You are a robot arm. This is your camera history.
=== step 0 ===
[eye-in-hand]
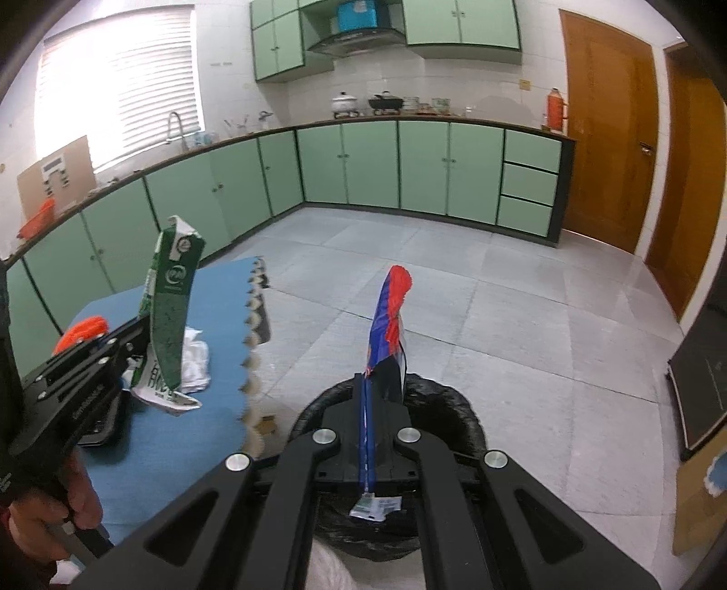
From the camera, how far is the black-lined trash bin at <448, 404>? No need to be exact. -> That's 0.5 meters.
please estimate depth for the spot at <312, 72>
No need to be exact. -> Roughly 2.0 meters from the viewpoint.
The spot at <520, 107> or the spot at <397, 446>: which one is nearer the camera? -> The spot at <397, 446>.
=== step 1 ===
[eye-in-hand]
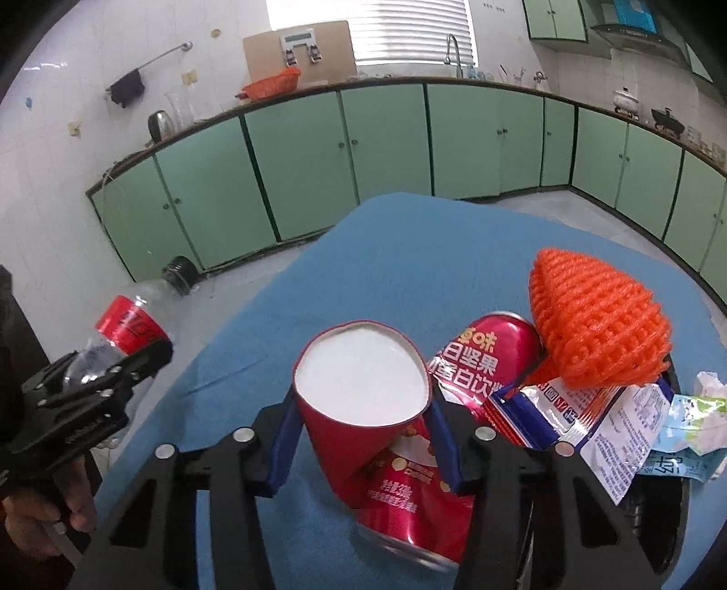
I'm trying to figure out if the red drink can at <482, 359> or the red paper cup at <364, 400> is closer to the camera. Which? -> the red paper cup
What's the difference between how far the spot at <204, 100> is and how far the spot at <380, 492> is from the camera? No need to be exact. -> Roughly 1.0 meters.
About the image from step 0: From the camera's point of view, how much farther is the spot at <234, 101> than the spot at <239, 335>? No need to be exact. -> 1.5 meters behind.
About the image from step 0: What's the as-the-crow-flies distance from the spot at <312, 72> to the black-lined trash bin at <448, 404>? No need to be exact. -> roughly 3.0 meters
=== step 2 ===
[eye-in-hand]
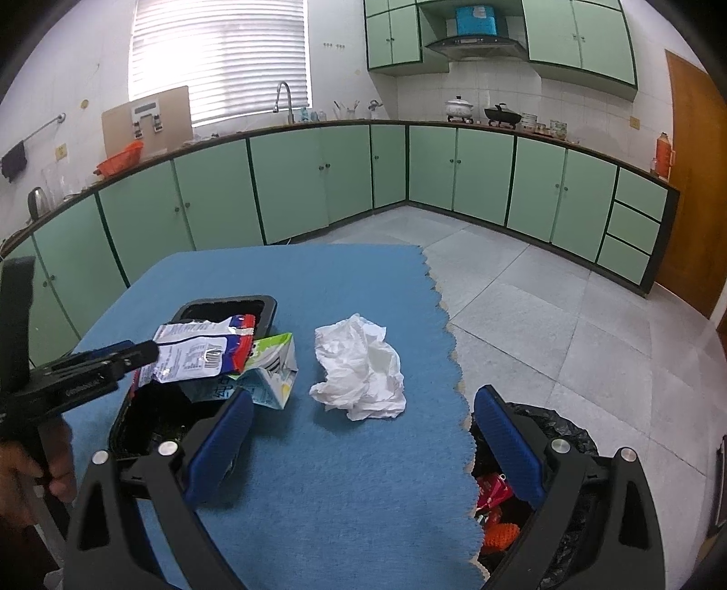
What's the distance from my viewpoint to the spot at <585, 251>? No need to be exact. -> Its depth is about 1.4 meters.
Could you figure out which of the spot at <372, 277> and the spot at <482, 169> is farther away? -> I think the spot at <482, 169>.
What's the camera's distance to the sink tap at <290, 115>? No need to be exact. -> About 1.7 meters.
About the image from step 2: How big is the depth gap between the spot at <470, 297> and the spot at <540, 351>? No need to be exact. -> Something like 0.3 meters.
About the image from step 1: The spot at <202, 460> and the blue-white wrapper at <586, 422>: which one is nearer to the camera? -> The spot at <202, 460> is closer.
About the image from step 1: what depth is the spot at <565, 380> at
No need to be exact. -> Maybe 0.1 meters.
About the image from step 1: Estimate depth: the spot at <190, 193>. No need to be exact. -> 1.0 meters, roughly.
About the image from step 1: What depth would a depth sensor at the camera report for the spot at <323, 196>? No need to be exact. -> Looks like 1.3 meters.
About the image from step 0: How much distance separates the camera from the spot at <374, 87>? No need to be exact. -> Looks like 2.0 meters.
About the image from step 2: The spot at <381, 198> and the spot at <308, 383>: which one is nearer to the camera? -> The spot at <308, 383> is in front.
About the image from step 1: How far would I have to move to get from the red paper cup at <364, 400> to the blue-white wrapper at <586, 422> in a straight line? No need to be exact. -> They're about 0.1 meters apart.
